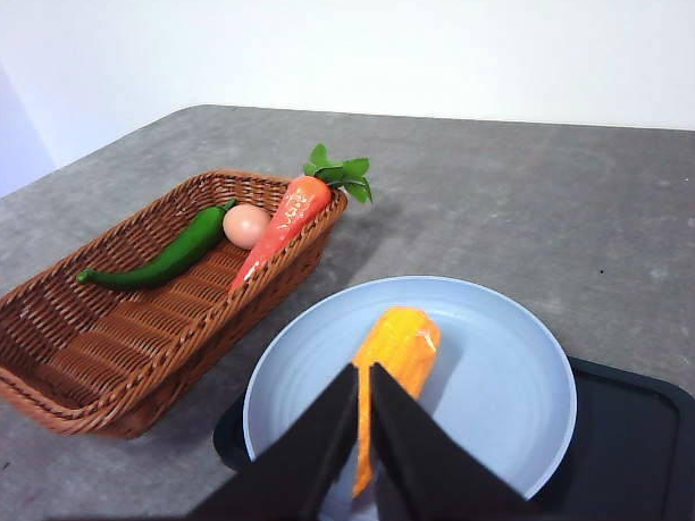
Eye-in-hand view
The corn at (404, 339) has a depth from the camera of 315 millimetres.
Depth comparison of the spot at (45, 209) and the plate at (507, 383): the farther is the spot at (45, 209).
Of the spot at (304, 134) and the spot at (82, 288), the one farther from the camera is the spot at (304, 134).
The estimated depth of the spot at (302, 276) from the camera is 462 millimetres.
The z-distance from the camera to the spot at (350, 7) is 727 millimetres.
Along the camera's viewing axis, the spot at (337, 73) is 802 millimetres out.
